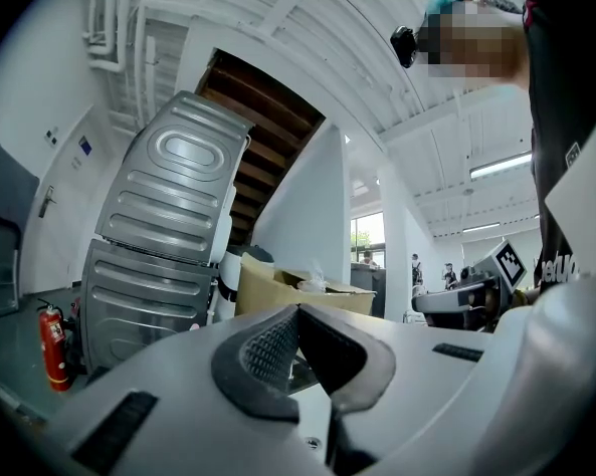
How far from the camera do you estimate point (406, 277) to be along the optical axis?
134.4cm

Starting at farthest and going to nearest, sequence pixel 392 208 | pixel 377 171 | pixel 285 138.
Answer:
pixel 377 171
pixel 392 208
pixel 285 138

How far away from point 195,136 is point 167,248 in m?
0.525

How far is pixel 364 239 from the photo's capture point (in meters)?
3.753

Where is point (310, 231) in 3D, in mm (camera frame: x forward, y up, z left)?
(1377, 60, -110)

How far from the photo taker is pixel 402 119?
130.1 cm

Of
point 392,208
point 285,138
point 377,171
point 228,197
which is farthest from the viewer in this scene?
point 377,171

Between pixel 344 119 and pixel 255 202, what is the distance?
1.459 m

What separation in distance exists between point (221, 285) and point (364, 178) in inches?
109.34

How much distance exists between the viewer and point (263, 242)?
212.8 cm

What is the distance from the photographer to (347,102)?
3.742 ft

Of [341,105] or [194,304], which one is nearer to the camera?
[194,304]

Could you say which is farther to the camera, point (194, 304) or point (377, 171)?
point (377, 171)

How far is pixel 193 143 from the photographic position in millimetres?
534

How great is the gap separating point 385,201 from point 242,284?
1841mm

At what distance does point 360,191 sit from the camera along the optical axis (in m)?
2.990

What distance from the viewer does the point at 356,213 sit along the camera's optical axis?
12.139 ft

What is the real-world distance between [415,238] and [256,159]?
4.931m

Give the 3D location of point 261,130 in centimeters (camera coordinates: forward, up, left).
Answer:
(133.7, 112.0, 36.9)

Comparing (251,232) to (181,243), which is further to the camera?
(251,232)

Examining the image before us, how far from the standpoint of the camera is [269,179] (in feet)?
5.926

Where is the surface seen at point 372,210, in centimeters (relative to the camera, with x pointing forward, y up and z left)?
(351.6, 67.6, -184.3)

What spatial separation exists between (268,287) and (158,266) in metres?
0.422
